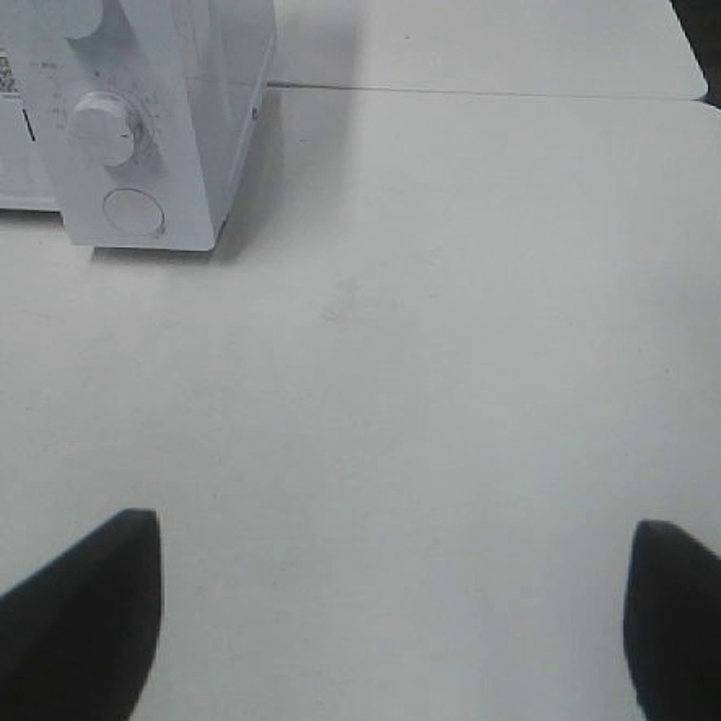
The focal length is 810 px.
Q1. Does a leftward nudge carry the round button at x=134, y=212 toward the centre or away from the centre of the image? Format: JSON
A1. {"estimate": "away from the centre"}

Q2. Swinging the camera left or right would put the round button at x=134, y=212 closer to the centre of view. Which is it? Format: JSON
A2. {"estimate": "left"}

